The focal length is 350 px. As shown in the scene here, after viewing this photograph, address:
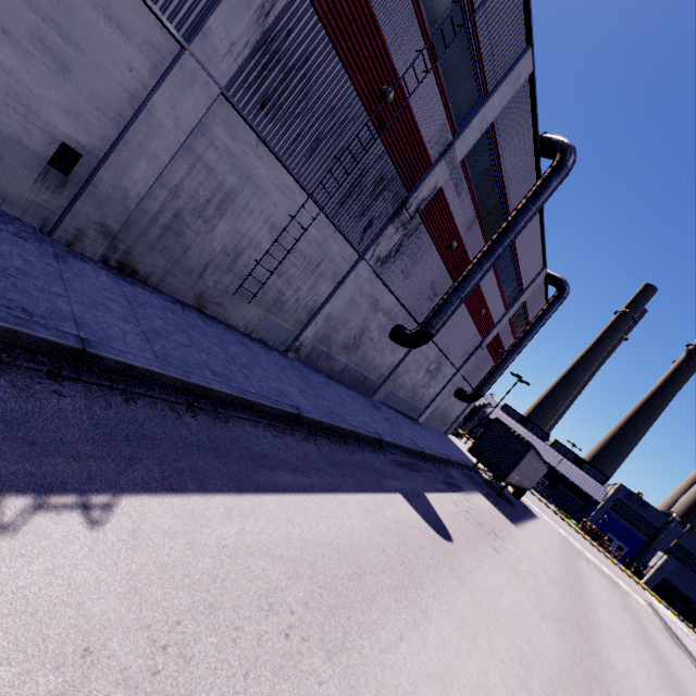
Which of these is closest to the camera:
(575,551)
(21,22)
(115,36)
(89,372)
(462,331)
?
(89,372)

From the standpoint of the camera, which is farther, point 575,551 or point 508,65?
point 575,551

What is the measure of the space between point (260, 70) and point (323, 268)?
237 inches

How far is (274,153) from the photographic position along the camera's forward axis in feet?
30.8

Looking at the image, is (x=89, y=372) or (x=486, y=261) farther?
(x=486, y=261)

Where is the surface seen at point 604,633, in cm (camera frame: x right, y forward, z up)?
(897, 1220, -1000)

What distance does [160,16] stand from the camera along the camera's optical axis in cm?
667

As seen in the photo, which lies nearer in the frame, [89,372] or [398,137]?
[89,372]

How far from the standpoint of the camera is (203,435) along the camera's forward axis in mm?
5590

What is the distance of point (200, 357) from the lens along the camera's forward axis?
24.7ft

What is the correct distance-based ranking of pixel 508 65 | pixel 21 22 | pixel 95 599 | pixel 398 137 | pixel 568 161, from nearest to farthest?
pixel 95 599
pixel 21 22
pixel 398 137
pixel 508 65
pixel 568 161

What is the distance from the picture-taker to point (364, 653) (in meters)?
4.05

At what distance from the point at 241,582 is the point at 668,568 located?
2594 inches

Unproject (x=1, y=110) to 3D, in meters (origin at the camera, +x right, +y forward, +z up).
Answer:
(-6.24, 6.27, 4.28)

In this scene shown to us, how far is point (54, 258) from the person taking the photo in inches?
265

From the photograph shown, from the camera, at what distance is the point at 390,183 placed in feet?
41.7

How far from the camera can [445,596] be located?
6.55 metres

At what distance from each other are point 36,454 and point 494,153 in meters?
18.1

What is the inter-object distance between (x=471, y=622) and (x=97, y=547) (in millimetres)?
6484

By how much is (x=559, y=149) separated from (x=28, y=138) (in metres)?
19.9

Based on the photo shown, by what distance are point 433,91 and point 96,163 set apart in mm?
10397

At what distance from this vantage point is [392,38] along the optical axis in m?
9.88

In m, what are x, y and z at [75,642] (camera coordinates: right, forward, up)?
(-1.87, 2.39, -2.02)
